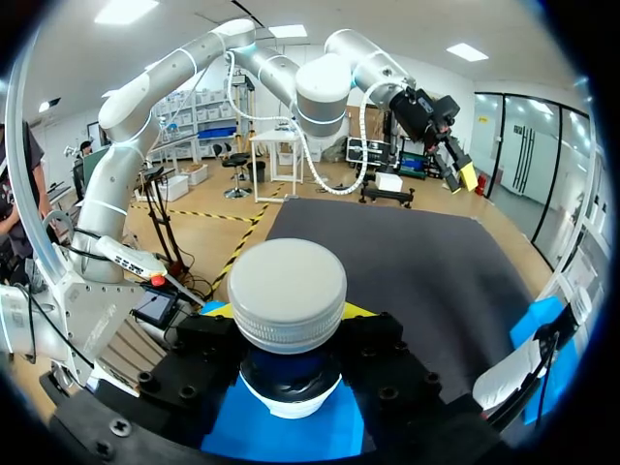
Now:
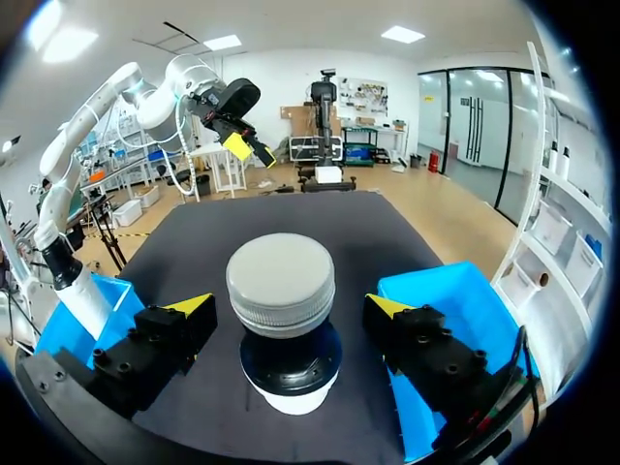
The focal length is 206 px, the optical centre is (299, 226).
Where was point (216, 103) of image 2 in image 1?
[430, 111]
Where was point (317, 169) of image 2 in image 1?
[378, 174]
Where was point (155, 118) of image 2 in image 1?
[332, 94]
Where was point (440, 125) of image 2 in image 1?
[491, 149]
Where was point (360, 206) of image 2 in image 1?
[474, 236]
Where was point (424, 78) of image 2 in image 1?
[480, 98]
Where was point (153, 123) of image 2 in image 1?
[327, 98]
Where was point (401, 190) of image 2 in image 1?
[452, 209]
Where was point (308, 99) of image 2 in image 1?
[369, 101]
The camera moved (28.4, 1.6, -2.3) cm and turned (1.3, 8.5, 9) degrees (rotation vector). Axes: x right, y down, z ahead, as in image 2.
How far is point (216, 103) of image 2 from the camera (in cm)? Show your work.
In image 1: (430, 111)
Lens distortion: too large to triangulate
Estimated depth ≈ 29.2 cm
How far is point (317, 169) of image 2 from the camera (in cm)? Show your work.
In image 1: (378, 174)
Lens distortion: too large to triangulate
Estimated depth ≈ 242.2 cm
